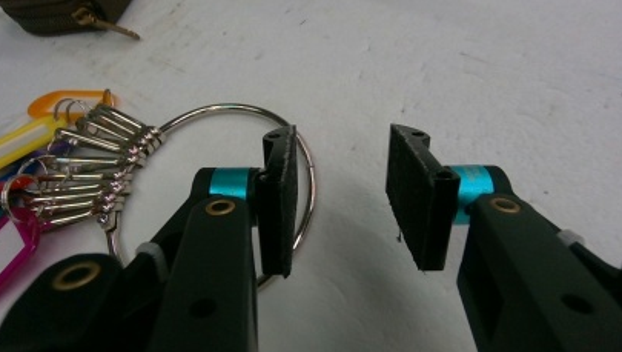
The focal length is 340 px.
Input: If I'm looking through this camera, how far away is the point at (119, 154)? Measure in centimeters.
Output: 14.9 cm
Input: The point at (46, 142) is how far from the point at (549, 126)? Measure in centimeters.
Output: 22.0 cm
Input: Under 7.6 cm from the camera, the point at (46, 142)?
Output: no
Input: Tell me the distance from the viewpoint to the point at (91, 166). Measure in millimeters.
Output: 141 mm
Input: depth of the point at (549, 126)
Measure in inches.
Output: 5.0 in
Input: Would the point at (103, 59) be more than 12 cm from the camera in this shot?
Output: yes
